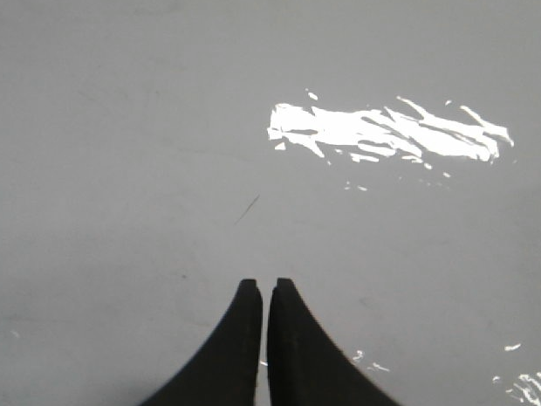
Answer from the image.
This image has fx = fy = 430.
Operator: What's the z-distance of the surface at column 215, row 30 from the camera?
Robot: Relative to the camera, the surface at column 215, row 30 sits at a depth of 0.210 m.
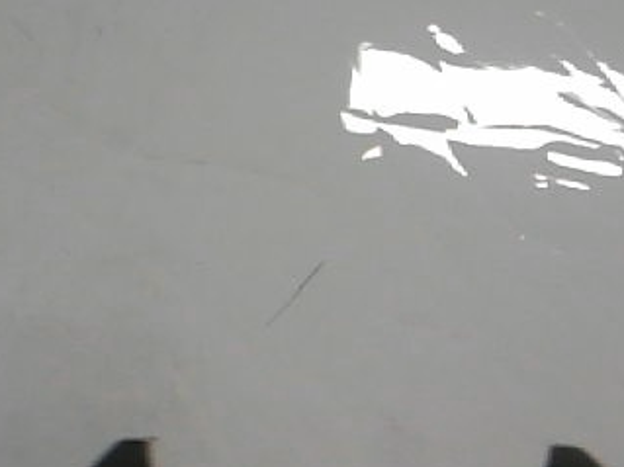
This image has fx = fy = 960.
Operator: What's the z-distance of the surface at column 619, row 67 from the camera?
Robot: Relative to the camera, the surface at column 619, row 67 sits at a depth of 0.215 m.
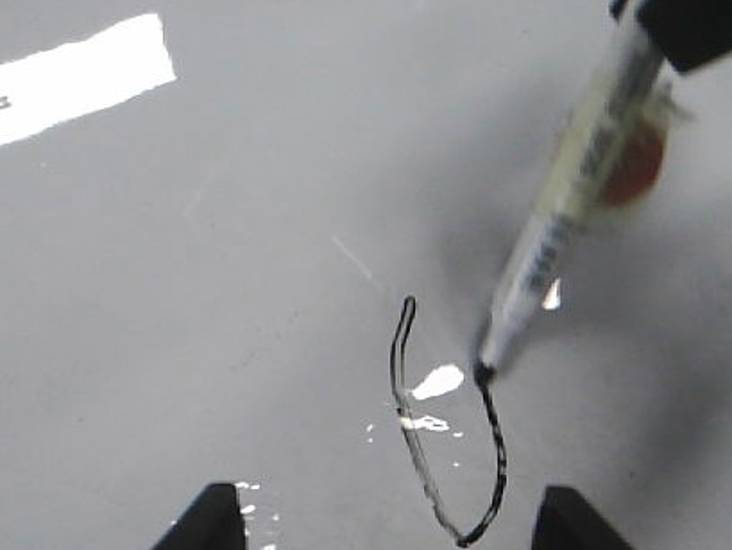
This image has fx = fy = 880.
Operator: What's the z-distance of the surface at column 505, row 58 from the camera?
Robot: Relative to the camera, the surface at column 505, row 58 sits at a depth of 0.320 m.
